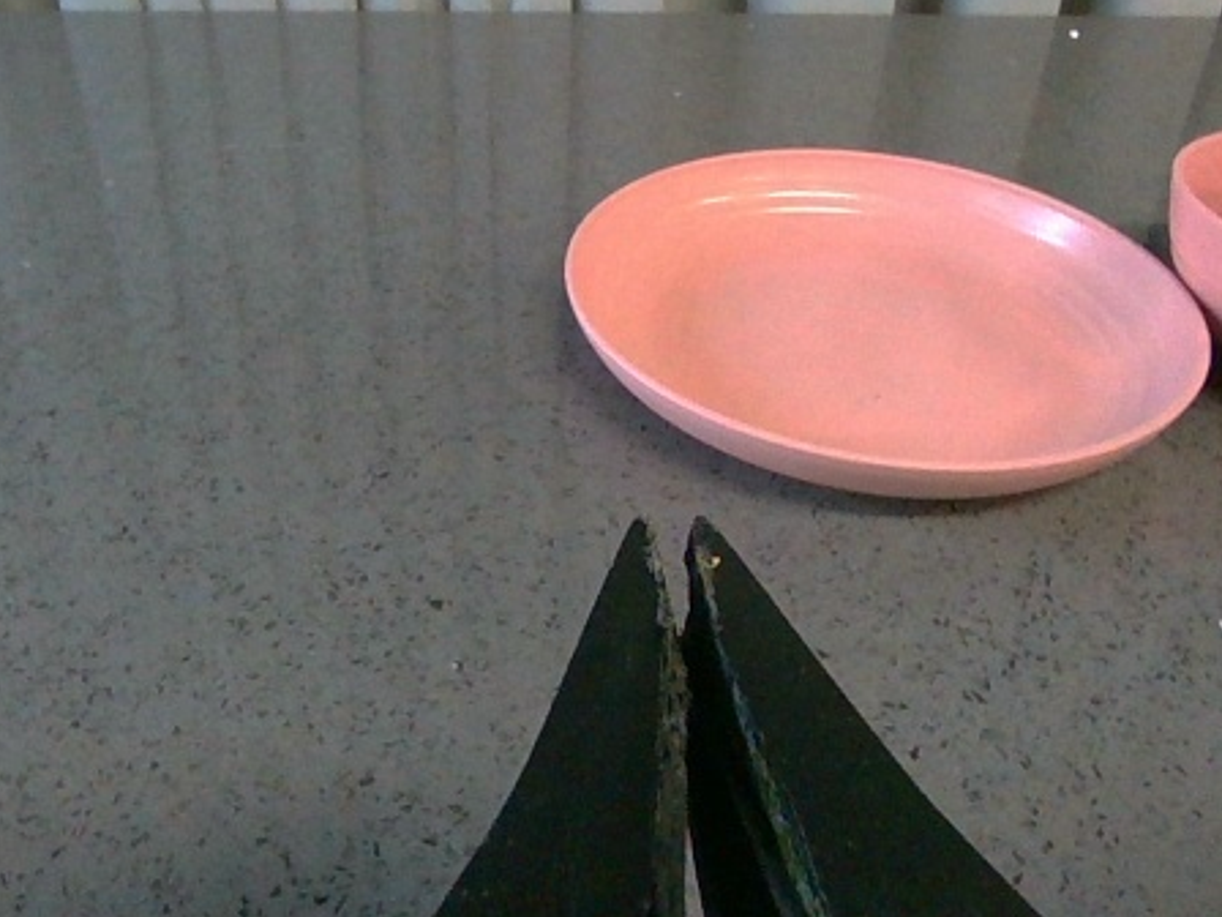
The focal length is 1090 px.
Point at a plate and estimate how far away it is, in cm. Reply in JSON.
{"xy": [874, 323], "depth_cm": 36.5}
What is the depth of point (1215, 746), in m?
0.229
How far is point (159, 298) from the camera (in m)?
0.388
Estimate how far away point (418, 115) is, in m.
0.546
